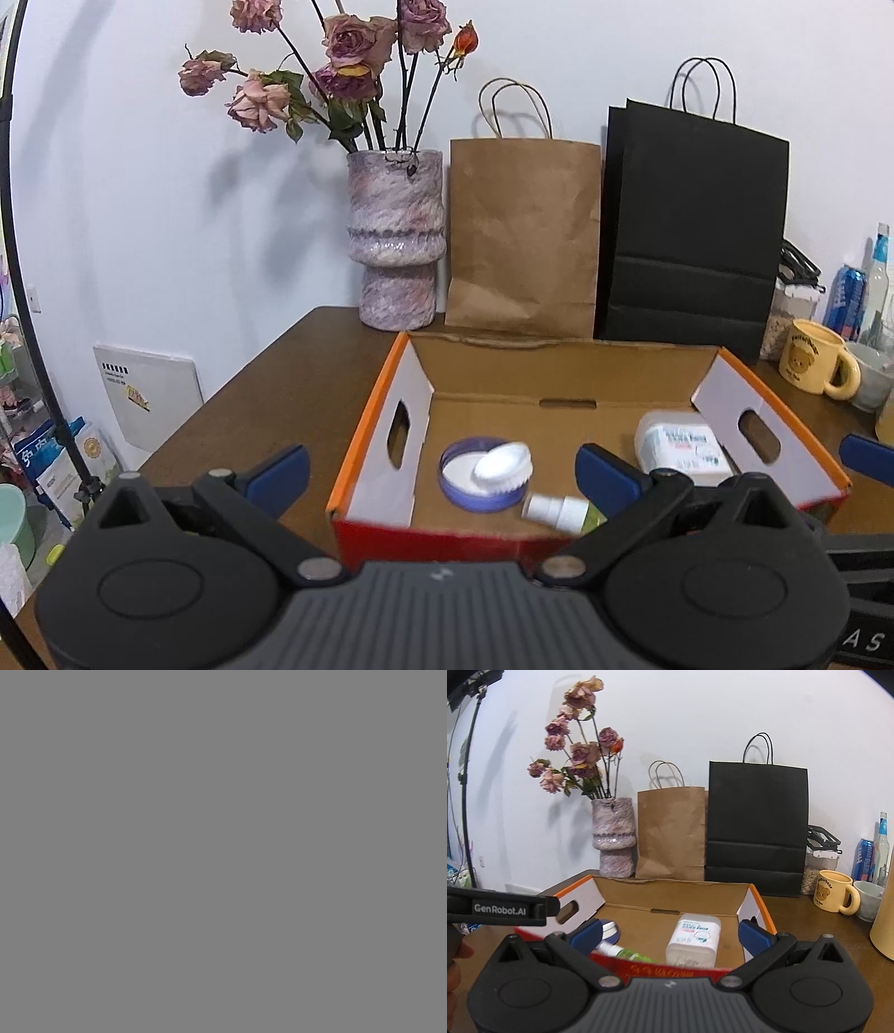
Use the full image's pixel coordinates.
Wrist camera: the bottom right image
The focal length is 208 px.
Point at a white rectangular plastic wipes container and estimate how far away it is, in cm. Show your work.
Pixel: (694, 939)
Opposite edges: (670, 937), (719, 943)
Size in pixels = √((719 − 670)² + (943 − 937)²) = 49 px
Actual size ≈ 6.6 cm
Depth = focal length × actual size / size in pixels = 208 × 6.6 / 49 = 28.0 cm
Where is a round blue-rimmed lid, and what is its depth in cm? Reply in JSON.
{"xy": [610, 931], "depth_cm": 31.5}
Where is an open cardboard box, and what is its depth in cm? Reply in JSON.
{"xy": [670, 893], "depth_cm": 41.3}
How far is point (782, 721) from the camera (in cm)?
44.6
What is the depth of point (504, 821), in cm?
88.1
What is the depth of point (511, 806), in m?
0.834
